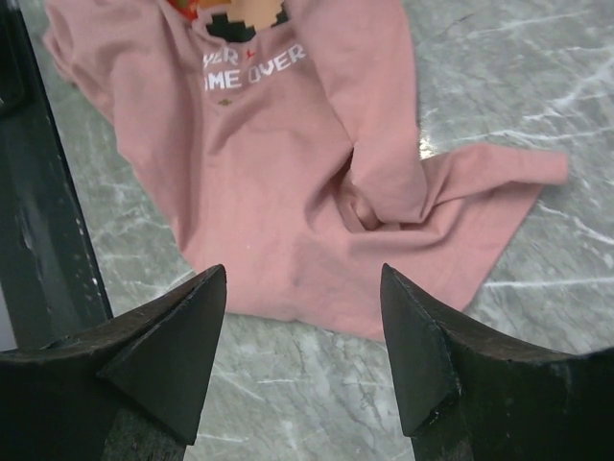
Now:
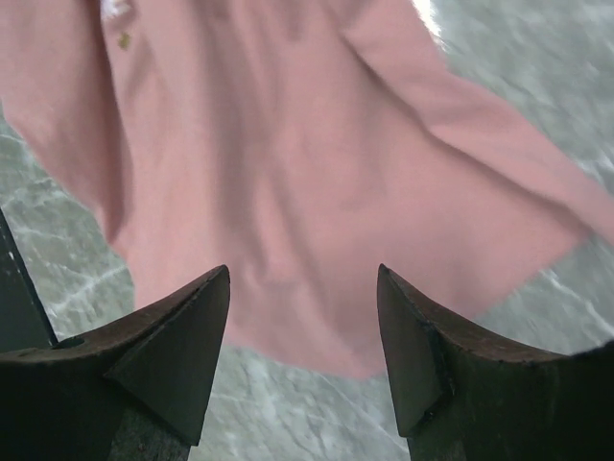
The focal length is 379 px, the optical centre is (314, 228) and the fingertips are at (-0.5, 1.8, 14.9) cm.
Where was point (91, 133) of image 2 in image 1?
[175, 158]
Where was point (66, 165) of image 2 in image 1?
[155, 180]
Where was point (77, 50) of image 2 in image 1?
[169, 105]
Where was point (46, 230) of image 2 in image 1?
[127, 252]
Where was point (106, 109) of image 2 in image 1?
[186, 142]
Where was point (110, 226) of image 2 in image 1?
[183, 235]
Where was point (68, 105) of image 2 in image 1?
[161, 138]
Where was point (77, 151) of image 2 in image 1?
[163, 170]
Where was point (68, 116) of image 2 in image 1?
[160, 145]
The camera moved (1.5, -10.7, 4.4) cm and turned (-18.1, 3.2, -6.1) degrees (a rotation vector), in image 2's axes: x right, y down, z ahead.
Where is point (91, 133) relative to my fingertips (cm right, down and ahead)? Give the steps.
In image 1: (175, 158)
Lens distortion: small
With the camera's turn undone = (175, 158) rotated by (18.1, -3.2, 6.1) degrees = (147, -1)
Shift in y = -1 − 133 = -134 px
Pixels from centre = -1 − 228 = -229 px
Depth = (focal length × move down − pixels from centre × move ahead) ÷ shift = (379 × (-10.7) − (-229) × 4.4) ÷ (-134) = (-4055.3 − (-1007.6)) ÷ (-134) = -3047.7 ÷ (-134) = 22.7 cm
Right of the camera ≈ -13.5 cm
Down from the camera ≈ -5.8 cm
From the fingertips = (right, down, depth) − fingertips = (-13.5, -5.8, 22.7) − (-0.5, 1.8, 14.9) = (-13.0, -7.6, 7.8) cm
Is that point where the fingertips would close? no
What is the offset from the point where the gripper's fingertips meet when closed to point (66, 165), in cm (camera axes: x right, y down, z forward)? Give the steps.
In image 1: (155, 180)
Lens distortion: small
With the camera's turn undone = (155, 180) rotated by (18.1, -3.2, 6.1) degrees = (124, 24)
Shift in y = 24 − 165 = -141 px
Pixels from centre = 24 − 228 = -204 px
Depth = (focal length × move down − pixels from centre × move ahead) ÷ shift = (379 × (-10.7) − (-204) × 4.4) ÷ (-141) = (-4055.3 − (-897.6)) ÷ (-141) = -3157.7 ÷ (-141) = 22.4 cm
Right of the camera ≈ -14.8 cm
Down from the camera ≈ -3.8 cm
From the fingertips = (right, down, depth) − fingertips = (-14.8, -3.8, 22.4) − (-0.5, 1.8, 14.9) = (-14.3, -5.6, 7.5) cm
Is that point where the fingertips would close? no
